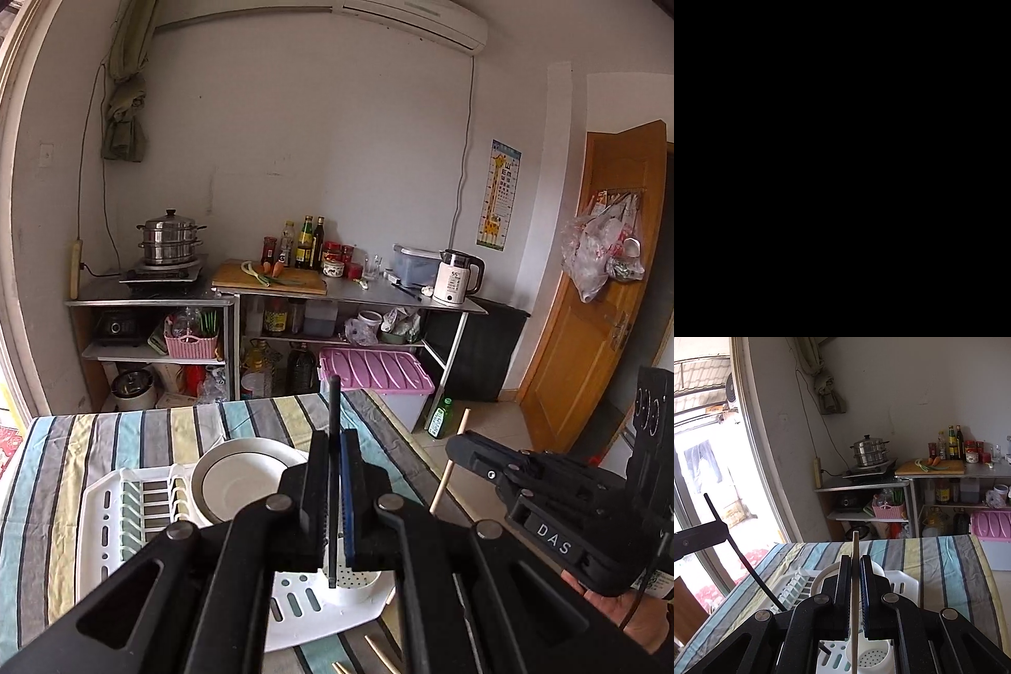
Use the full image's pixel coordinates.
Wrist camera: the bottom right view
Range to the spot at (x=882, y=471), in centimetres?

Its depth is about 118.7 centimetres.

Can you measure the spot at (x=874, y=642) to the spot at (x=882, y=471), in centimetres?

Somewhere around 106.8 centimetres.

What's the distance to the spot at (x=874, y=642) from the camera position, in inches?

Close to 9.1 inches.

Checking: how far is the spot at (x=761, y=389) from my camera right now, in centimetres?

About 103.1 centimetres.

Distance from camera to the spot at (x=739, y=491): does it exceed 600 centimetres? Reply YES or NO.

NO

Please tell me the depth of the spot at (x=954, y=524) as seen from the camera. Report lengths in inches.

Approximately 53.7 inches.

